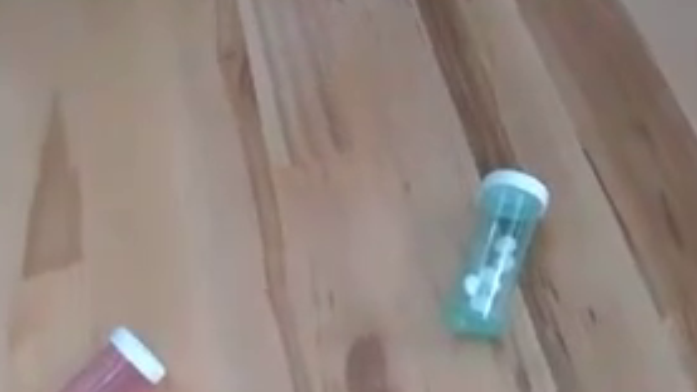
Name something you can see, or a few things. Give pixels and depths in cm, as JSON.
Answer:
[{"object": "green bottle", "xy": [496, 252], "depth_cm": 31.9}]

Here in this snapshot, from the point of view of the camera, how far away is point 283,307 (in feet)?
1.098

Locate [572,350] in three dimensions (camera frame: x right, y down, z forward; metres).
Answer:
(0.083, 0.058, 0.302)

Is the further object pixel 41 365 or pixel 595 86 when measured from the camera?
pixel 595 86

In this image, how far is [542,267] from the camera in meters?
0.324

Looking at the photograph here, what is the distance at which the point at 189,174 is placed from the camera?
0.386 meters

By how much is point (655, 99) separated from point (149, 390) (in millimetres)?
246

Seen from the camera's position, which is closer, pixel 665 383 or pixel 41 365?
pixel 665 383

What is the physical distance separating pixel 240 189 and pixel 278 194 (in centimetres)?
1.9

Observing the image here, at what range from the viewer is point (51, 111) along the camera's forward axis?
16.83 inches

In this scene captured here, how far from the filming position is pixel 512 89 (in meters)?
0.378

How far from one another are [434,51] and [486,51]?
0.025 metres

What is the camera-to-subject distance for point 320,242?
350 mm

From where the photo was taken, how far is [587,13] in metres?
0.395

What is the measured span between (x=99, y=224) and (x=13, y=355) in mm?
72

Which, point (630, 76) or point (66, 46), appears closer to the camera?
point (630, 76)

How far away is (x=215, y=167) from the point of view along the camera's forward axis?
385 mm

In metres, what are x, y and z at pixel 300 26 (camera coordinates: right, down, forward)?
(-0.025, -0.085, 0.428)
